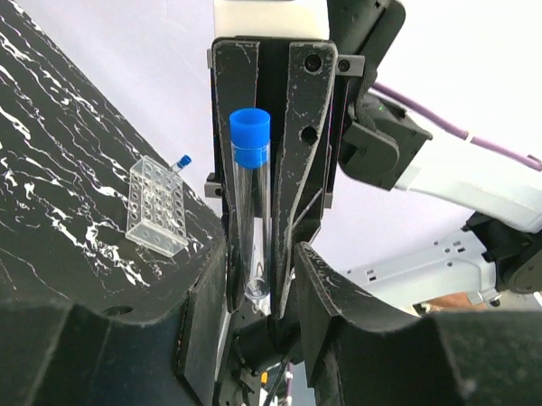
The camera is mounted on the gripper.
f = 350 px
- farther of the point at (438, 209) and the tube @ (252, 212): point at (438, 209)
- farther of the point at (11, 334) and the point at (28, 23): point at (28, 23)
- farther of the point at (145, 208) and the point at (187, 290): point at (145, 208)
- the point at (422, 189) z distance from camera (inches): 12.3
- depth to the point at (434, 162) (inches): 11.7
